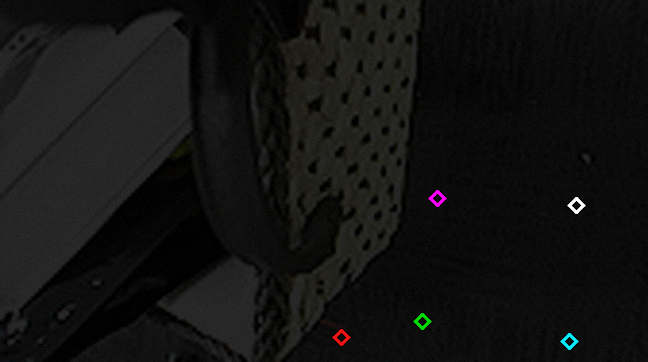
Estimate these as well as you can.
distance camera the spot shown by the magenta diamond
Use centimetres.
55.0

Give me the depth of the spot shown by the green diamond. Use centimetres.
57.0

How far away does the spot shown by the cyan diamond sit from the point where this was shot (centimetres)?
46.4

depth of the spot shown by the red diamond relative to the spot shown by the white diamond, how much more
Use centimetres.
19.9

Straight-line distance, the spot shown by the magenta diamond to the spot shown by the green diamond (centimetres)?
20.8

